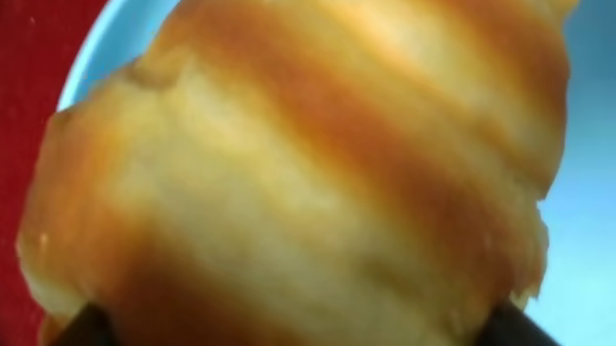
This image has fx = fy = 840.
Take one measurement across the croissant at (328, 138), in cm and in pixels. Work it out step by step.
Actual span ≈ 6.4 cm
Edges: (86, 99), (556, 175)
Apparent span = √((556 - 86)² + (175 - 99)²) = 476 px
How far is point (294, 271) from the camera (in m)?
0.10
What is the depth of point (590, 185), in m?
0.25
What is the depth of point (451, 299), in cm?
10.2
